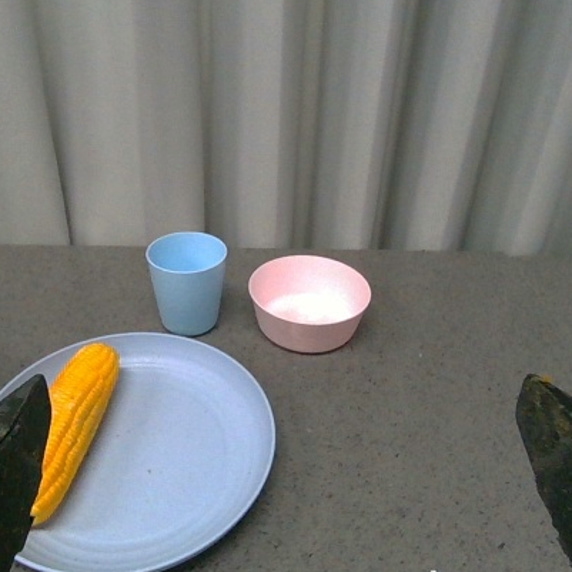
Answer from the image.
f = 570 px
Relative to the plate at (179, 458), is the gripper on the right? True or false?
true
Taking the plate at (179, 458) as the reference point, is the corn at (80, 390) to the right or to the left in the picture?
left
